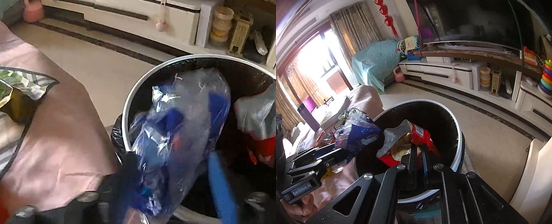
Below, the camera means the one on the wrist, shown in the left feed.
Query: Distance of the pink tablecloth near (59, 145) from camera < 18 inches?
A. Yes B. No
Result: A
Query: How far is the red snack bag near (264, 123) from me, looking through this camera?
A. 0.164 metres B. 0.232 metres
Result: A
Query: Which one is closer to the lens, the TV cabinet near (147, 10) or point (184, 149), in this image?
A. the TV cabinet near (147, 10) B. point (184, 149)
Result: B
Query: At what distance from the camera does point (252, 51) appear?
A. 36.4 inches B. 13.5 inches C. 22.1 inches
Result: A
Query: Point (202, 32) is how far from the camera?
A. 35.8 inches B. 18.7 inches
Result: A
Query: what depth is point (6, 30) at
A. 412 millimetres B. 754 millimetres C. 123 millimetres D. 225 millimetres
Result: A
